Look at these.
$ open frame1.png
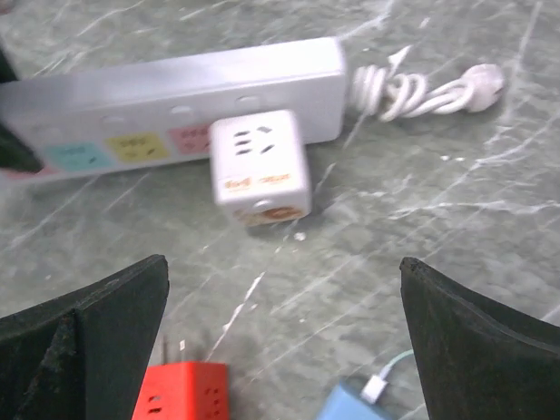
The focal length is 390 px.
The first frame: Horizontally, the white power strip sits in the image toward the left.
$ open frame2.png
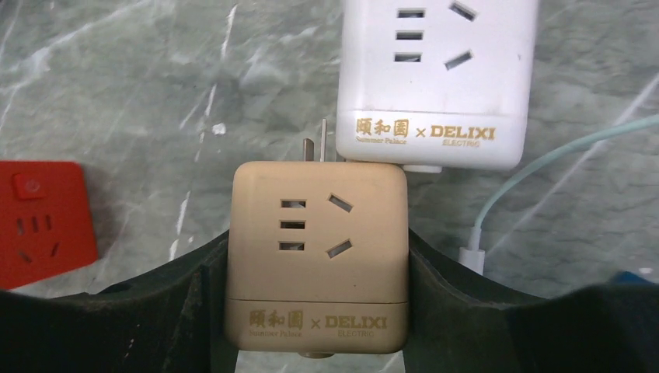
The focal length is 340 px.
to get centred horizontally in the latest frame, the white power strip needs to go left.
